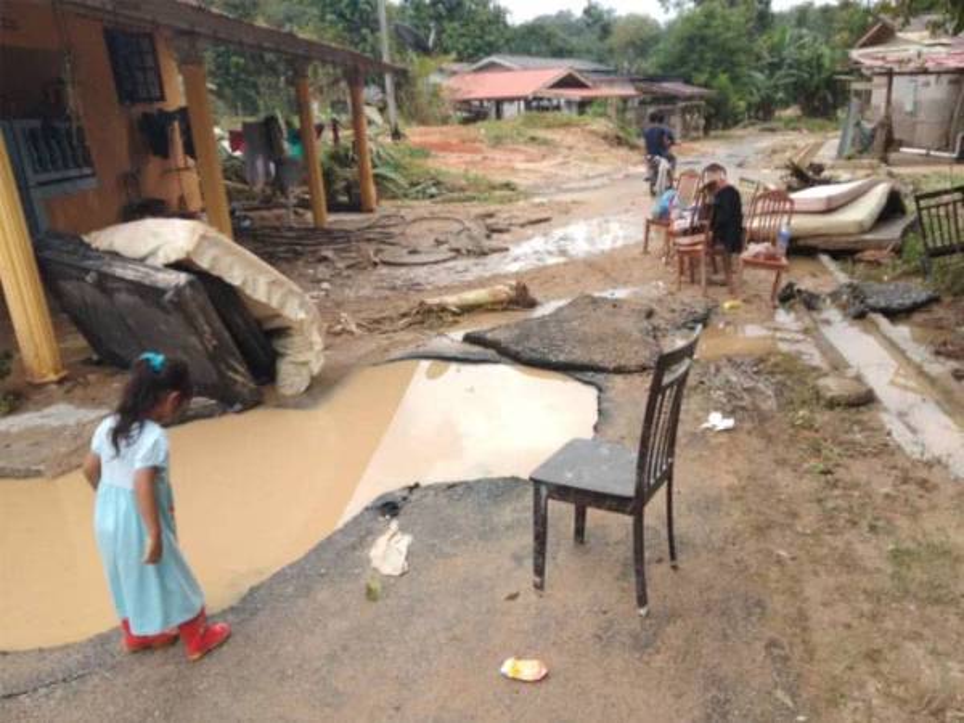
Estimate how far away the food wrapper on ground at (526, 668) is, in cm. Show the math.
Edge pixels: (499, 668), (548, 672)
Real size ≈ 19.2 cm
Size in pixels = √((548 - 499)² + (672 - 668)²) = 49 px
Focal length ≈ 710 px
Depth = focal length × real size / size in pixels = 710 × 19.2 / 49 = 278.2 cm
